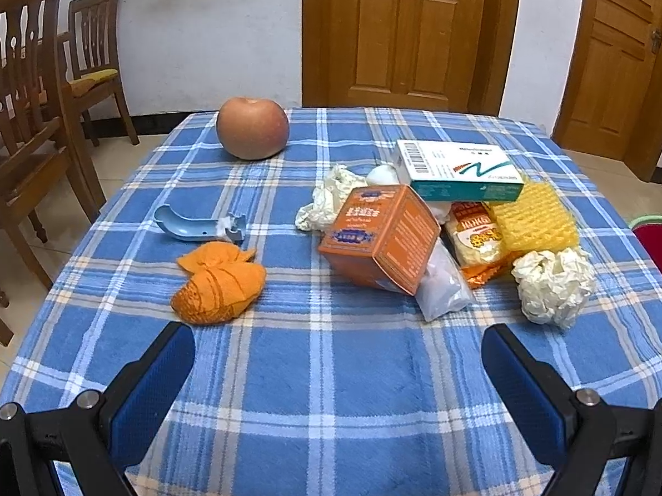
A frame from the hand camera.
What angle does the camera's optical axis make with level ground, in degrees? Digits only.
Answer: 43
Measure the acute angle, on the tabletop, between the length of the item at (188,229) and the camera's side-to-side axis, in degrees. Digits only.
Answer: 2
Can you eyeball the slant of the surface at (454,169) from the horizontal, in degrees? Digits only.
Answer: 8
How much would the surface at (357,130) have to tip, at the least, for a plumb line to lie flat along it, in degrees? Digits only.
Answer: 90
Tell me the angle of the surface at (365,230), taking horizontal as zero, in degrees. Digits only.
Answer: 39
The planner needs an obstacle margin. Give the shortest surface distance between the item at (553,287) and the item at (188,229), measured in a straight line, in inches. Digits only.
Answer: 7
